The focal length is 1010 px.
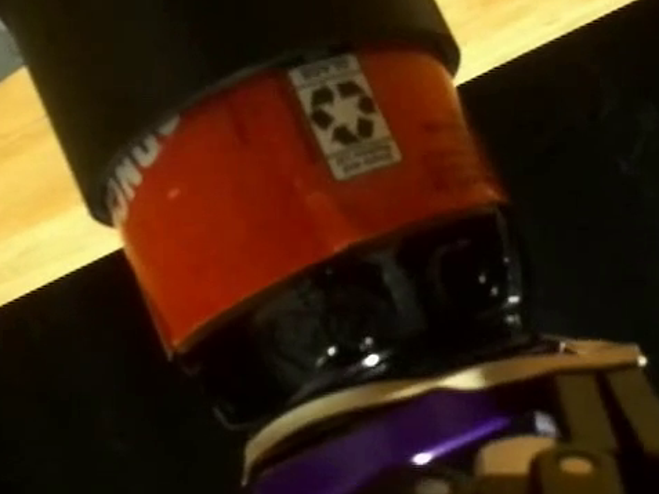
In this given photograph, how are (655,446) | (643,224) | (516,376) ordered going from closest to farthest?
(655,446) → (516,376) → (643,224)

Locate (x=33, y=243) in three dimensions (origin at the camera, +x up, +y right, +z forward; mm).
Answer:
(1, -111, 395)

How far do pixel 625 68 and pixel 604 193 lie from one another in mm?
89

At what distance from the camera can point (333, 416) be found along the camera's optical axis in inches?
6.15

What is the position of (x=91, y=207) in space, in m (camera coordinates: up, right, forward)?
(0.007, -0.042, 0.183)

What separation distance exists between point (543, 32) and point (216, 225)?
0.916 feet

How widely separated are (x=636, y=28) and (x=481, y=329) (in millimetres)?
582

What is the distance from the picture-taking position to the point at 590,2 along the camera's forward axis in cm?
40.1

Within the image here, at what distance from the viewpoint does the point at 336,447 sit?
0.504 feet

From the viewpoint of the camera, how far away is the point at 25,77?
27.7 cm

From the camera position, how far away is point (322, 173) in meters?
0.163

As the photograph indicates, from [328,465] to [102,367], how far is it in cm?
59.8

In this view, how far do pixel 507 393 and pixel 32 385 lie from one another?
634 millimetres

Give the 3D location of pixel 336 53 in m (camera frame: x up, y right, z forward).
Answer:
(0.032, 0.001, 0.170)

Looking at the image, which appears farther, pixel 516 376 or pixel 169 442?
pixel 169 442

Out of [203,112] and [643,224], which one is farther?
[643,224]

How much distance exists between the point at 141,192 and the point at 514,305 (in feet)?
0.217

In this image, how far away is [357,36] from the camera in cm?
17.1

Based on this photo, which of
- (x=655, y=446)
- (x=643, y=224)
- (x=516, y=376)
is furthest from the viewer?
(x=643, y=224)

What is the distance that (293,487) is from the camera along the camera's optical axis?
156mm

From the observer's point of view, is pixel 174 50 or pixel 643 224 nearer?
pixel 174 50

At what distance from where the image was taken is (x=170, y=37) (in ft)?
0.547

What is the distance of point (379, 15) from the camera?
6.89 inches
